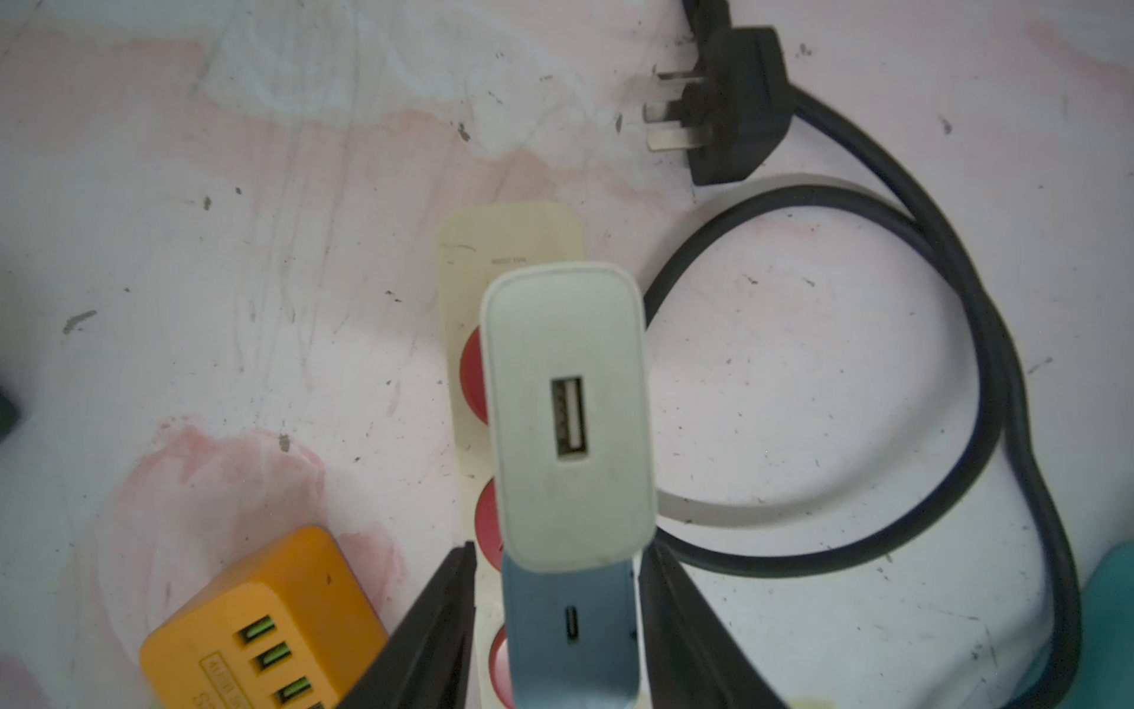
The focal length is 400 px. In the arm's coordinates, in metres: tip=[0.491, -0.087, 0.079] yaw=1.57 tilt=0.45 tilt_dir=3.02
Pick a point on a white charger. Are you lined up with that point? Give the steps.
White charger: pixel (561, 314)
Spot straight below the gripper: (560, 570)
Offset right in the picture ≈ -0.001 m
Offset up in the picture ≈ 0.055 m
Picture right, in the arm's axes = (cos(yaw), sin(yaw)) = (cos(1.57), sin(1.57)) = (0.001, 1.000)
Picture up, in the arm's axes = (-sin(yaw), cos(yaw)) = (-1.000, 0.001)
Move = offset right × picture right + offset up × picture up = -0.001 × (0.001, 1.000) + 0.055 × (-1.000, 0.001) = (-0.055, -0.001) m
New position = tip + move = (0.491, -0.087) + (-0.055, -0.001) = (0.436, -0.088) m
Length of the move = √((-0.055)² + (-0.001)²) = 0.055 m
Lined up (within 0.02 m)? 0.055 ≥ 0.02, so no
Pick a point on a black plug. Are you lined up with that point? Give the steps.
Black plug: pixel (734, 109)
Spot straight below the gripper: (560, 570)
Offset right in the picture ≈ 0.050 m
Offset up in the picture ≈ 0.111 m
Picture right, in the arm's axes = (cos(yaw), sin(yaw)) = (cos(1.57), sin(1.57)) = (0.001, 1.000)
Picture up, in the arm's axes = (-sin(yaw), cos(yaw)) = (-1.000, 0.001)
Move = offset right × picture right + offset up × picture up = 0.050 × (0.001, 1.000) + 0.111 × (-1.000, 0.001) = (-0.111, 0.050) m
New position = tip + move = (0.491, -0.087) + (-0.111, 0.050) = (0.380, -0.037) m
Length of the move = √((-0.111)² + 0.050²) = 0.122 m
Lined up (within 0.02 m)? 0.122 ≥ 0.02, so no
